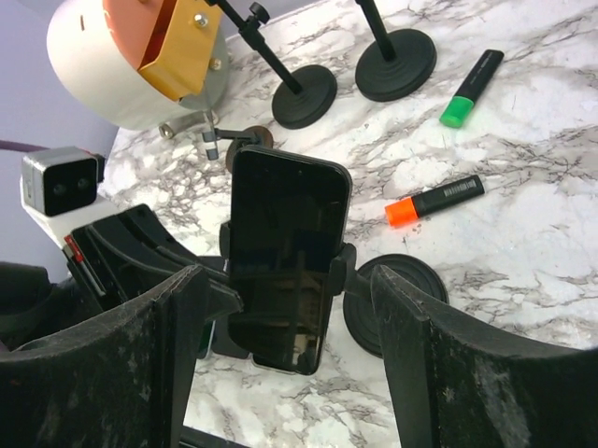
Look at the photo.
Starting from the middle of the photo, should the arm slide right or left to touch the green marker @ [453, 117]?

Right.

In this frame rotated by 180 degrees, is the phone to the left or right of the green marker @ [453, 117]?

Right.

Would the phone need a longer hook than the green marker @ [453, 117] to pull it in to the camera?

No.

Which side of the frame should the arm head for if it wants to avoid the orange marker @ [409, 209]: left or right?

Left.

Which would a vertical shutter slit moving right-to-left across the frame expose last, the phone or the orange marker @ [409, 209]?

The phone.

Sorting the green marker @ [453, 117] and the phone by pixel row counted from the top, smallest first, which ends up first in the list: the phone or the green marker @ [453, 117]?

The green marker.

